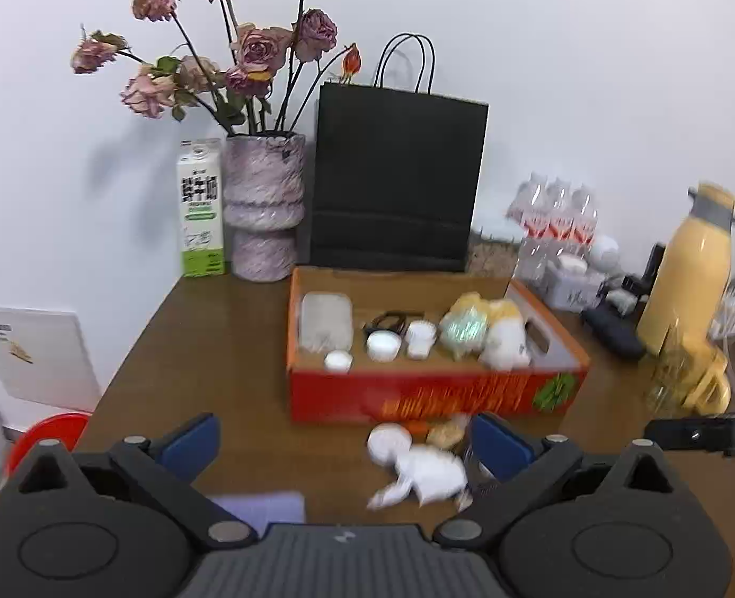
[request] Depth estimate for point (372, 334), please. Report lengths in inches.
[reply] 19.7 inches
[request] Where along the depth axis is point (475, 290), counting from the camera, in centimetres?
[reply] 58.3 centimetres
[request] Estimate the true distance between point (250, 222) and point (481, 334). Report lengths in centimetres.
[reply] 37.1 centimetres
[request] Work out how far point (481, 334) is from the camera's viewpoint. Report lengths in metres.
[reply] 0.480 metres
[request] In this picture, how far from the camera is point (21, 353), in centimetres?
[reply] 78.1 centimetres
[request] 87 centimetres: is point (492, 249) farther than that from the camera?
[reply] No
